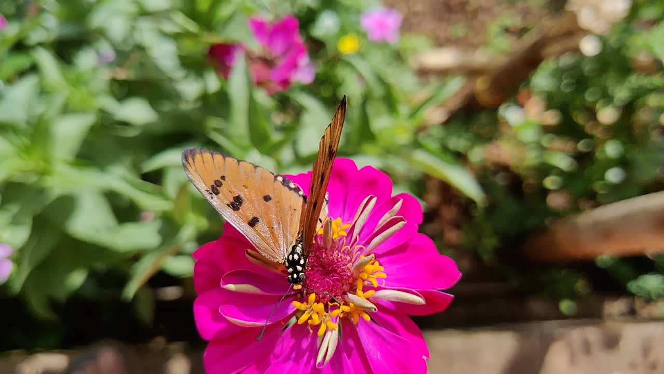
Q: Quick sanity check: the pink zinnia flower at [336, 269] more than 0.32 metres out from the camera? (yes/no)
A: No
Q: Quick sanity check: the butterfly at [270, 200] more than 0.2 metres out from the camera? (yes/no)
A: No
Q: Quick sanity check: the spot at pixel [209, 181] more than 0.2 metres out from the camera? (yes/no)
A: No
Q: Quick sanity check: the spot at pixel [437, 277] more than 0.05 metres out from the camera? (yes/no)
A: Yes
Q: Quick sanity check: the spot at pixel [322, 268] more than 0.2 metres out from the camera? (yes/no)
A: No
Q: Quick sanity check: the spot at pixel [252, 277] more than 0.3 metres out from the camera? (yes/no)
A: No
